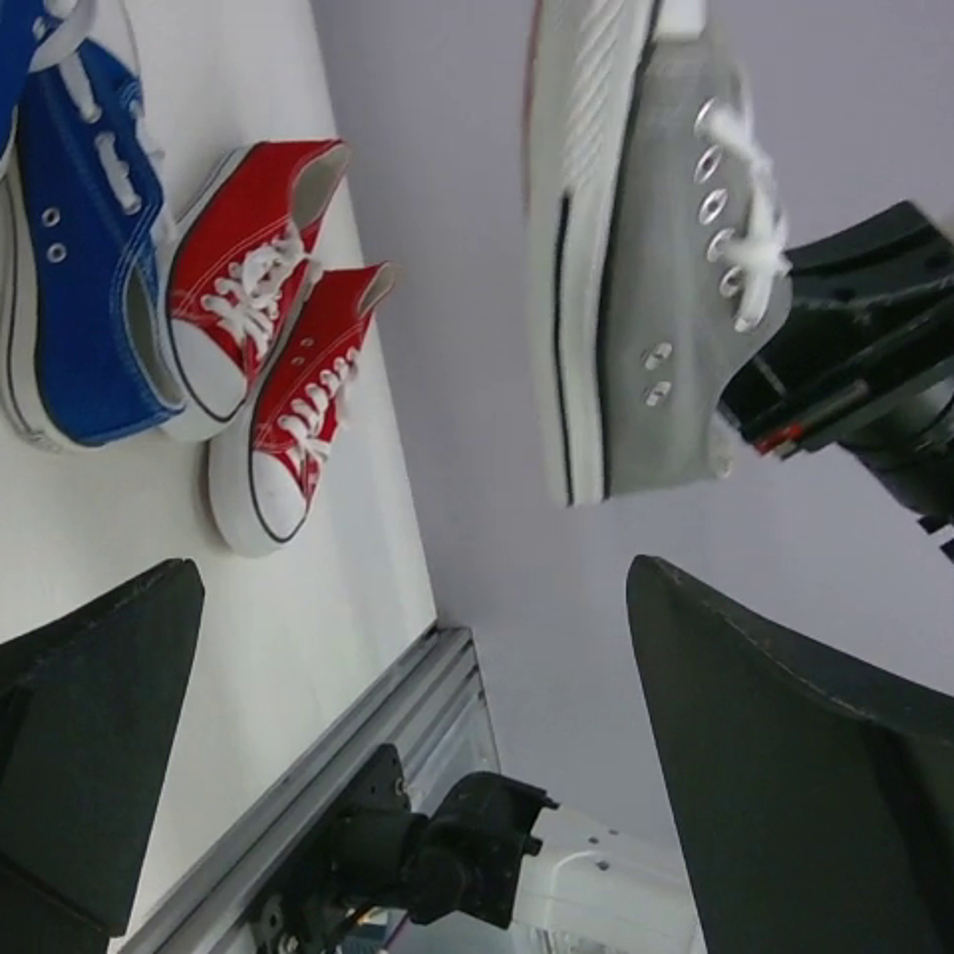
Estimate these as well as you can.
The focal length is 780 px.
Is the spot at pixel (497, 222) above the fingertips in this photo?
yes
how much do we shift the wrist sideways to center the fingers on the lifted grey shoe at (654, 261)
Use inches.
right: 2.9
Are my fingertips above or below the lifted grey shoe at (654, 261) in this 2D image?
below
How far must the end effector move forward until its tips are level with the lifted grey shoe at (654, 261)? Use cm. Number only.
12.3
